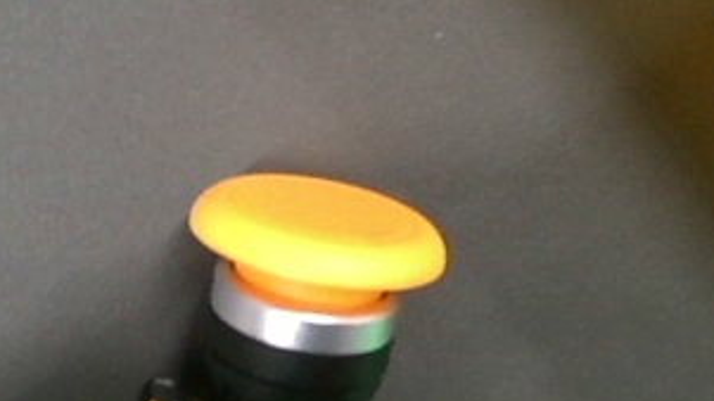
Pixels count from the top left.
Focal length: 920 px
**How far into the scene is the yellow button, counting from the camera?**
12.3 cm

**If you measured the yellow button with a tape, what would you get along its longest side?**
3.7 cm

